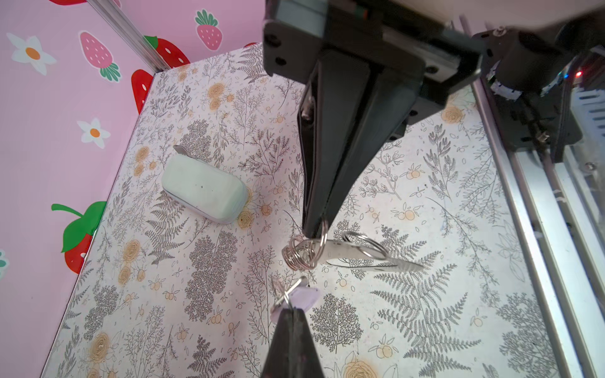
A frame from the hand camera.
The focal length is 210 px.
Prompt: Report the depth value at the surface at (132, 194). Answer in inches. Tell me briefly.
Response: Roughly 17.9 in from the viewpoint.

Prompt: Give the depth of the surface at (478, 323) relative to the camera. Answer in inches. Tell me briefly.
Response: Around 8.9 in.

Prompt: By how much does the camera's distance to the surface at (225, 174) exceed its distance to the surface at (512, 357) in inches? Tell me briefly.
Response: The surface at (225, 174) is farther by 5.2 in.

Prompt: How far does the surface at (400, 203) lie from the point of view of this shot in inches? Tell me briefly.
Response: That's 11.5 in.

